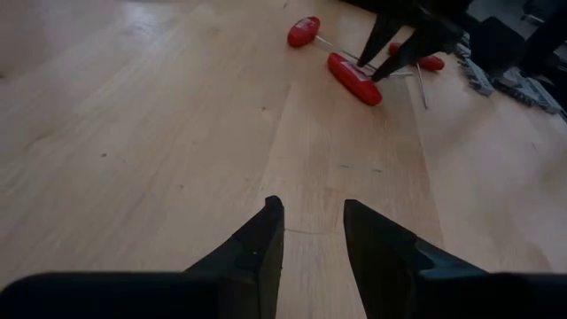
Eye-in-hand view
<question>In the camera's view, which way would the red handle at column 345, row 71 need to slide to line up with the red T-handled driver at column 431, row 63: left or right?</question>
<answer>right</answer>
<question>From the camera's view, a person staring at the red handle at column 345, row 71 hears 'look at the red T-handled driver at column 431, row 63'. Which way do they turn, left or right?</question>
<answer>right</answer>
